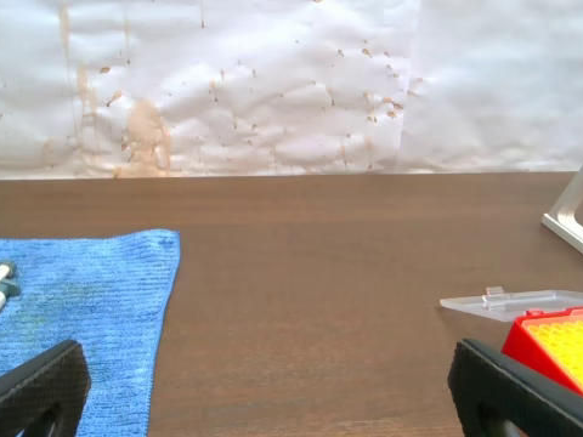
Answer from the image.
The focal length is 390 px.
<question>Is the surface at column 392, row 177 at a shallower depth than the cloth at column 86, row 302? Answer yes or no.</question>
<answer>No</answer>
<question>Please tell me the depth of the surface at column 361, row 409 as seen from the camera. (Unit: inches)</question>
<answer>11.0 inches</answer>
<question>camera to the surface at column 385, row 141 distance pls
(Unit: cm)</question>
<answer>63.1 centimeters</answer>
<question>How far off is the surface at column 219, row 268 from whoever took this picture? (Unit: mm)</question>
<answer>406 millimeters</answer>
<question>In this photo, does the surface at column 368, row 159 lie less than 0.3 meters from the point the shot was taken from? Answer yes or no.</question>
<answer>No</answer>
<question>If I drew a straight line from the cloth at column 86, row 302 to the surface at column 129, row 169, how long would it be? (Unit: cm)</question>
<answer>30.0 centimeters</answer>
